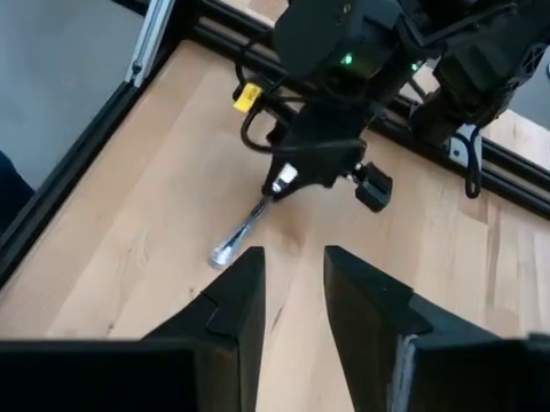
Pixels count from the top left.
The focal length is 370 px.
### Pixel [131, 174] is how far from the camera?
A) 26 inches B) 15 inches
B

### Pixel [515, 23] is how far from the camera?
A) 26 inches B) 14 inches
B

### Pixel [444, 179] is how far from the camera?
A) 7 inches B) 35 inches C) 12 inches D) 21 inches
D

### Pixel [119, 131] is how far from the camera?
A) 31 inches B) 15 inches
B

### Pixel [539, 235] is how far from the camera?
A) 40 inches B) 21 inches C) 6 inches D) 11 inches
B

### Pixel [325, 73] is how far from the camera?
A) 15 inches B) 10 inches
B

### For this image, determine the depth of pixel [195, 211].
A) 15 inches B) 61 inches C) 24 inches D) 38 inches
A

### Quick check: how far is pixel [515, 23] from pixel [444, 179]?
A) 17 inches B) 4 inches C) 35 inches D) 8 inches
D

